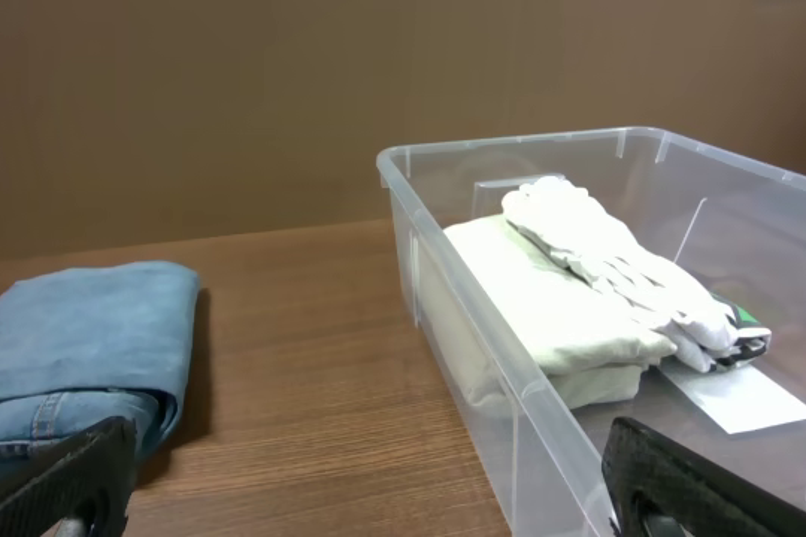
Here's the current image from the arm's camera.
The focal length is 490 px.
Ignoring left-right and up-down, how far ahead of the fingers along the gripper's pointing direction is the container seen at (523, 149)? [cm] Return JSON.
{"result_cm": 37.8}
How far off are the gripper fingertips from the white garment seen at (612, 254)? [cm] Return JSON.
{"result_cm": 29.2}
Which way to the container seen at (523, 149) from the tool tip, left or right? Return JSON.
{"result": "right"}
